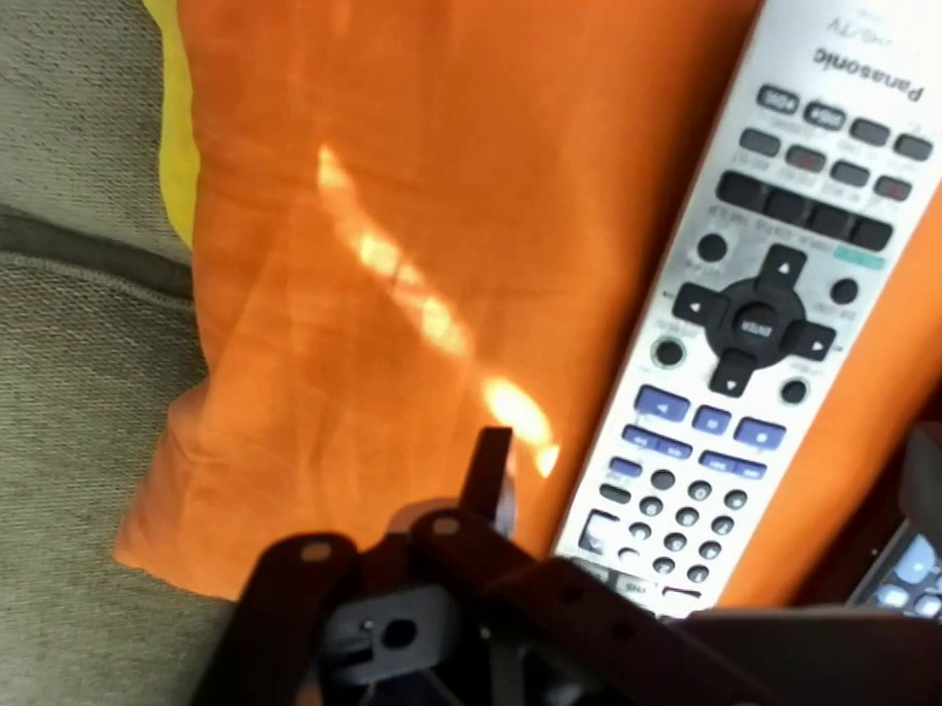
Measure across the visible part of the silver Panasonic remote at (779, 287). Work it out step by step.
Physical size ≈ 5.2 cm
Edge pixels: (675, 232), (860, 330)
Size in pixels = √((860 − 675)² + (330 − 232)²) = 209 px
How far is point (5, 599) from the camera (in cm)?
43.3
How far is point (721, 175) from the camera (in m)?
0.165
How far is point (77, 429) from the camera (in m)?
0.398
